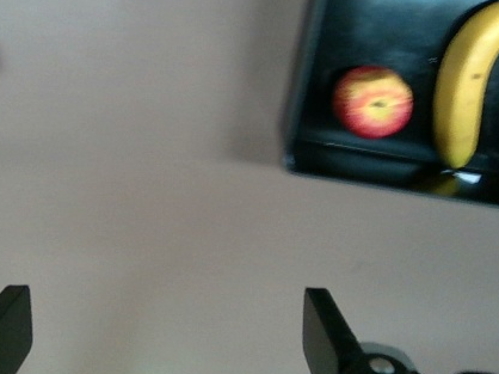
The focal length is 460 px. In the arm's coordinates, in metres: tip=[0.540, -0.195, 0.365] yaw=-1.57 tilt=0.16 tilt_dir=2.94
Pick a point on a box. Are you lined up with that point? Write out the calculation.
Box: at (326, 37)
Where the gripper would land: (197, 112)
Error right in the picture ≈ 0.141 m
Error up in the picture ≈ 0.082 m
Picture right, in the arm's axes = (cos(yaw), sin(yaw)) = (cos(-1.57), sin(-1.57)) = (0.001, -1.000)
Picture up, in the arm's axes = (-sin(yaw), cos(yaw)) = (1.000, 0.001)
Move = error right × picture right + error up × picture up = 0.141 × (0.001, -1.000) + 0.082 × (1.000, 0.001) = (0.082, -0.141) m
Goal = tip + move = (0.540, -0.195) + (0.082, -0.141) = (0.622, -0.336) m
Length of the move = √(0.082² + (-0.141)²) = 0.163 m
Lined up (within 0.02 m)? 0.163 ≥ 0.02, so no
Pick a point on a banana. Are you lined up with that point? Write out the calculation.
Banana: at (473, 78)
Where the gripper would land: (197, 112)
Error right in the picture ≈ 0.281 m
Error up in the picture ≈ 0.042 m
Picture right, in the arm's axes = (cos(yaw), sin(yaw)) = (cos(-1.57), sin(-1.57)) = (0.001, -1.000)
Picture up, in the arm's axes = (-sin(yaw), cos(yaw)) = (1.000, 0.001)
Move = error right × picture right + error up × picture up = 0.281 × (0.001, -1.000) + 0.042 × (1.000, 0.001) = (0.042, -0.281) m
Goal = tip + move = (0.540, -0.195) + (0.042, -0.281) = (0.582, -0.476) m
Length of the move = √(0.042² + (-0.281)²) = 0.284 m
Lined up (within 0.02 m)? 0.284 ≥ 0.02, so no
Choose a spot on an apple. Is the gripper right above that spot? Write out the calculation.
Apple: at (371, 100)
Where the gripper would land: (197, 112)
Error right in the picture ≈ 0.173 m
Error up in the picture ≈ 0.023 m
Picture right, in the arm's axes = (cos(yaw), sin(yaw)) = (cos(-1.57), sin(-1.57)) = (0.001, -1.000)
Picture up, in the arm's axes = (-sin(yaw), cos(yaw)) = (1.000, 0.001)
Move = error right × picture right + error up × picture up = 0.173 × (0.001, -1.000) + 0.023 × (1.000, 0.001) = (0.023, -0.173) m
Goal = tip + move = (0.540, -0.195) + (0.023, -0.173) = (0.563, -0.368) m
Length of the move = √(0.023² + (-0.173)²) = 0.175 m
Lined up (within 0.02 m)? 0.175 ≥ 0.02, so no
